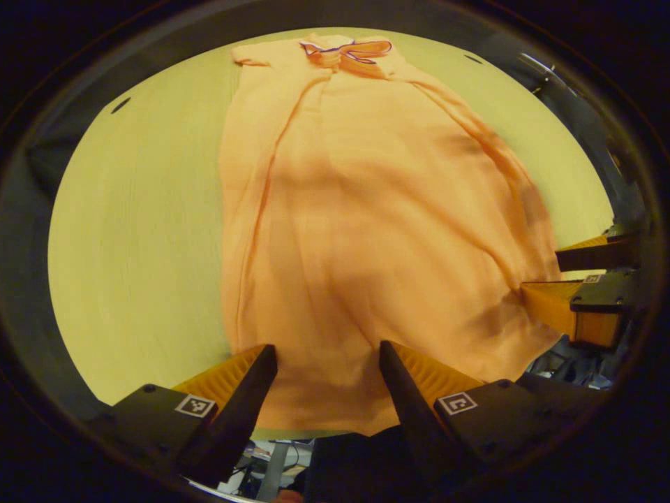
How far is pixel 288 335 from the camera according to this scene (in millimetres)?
135

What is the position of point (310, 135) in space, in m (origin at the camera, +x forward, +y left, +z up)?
(0.151, 0.018, 0.102)

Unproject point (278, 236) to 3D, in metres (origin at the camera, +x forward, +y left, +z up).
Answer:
(0.142, 0.037, 0.011)

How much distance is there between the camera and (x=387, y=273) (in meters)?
0.141

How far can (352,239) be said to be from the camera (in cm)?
14.4

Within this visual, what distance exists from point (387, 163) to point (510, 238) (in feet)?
0.407

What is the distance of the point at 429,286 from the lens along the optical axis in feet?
0.468

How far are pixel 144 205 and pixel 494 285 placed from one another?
0.312 metres

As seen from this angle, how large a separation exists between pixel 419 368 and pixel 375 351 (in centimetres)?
4.3

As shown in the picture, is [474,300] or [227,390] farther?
[474,300]

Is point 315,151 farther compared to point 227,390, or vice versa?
point 315,151

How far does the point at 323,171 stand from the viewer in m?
0.145

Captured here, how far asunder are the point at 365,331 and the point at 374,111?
0.673ft

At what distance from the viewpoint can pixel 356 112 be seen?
0.529 feet

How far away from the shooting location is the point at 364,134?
154mm

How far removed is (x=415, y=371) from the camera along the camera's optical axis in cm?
9.4

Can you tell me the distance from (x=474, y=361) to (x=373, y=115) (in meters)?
0.249

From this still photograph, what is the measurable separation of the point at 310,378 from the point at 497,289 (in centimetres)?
16.1

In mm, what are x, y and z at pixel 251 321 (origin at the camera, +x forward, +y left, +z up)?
(134, 55, -52)

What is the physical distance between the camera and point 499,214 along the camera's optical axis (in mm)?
149
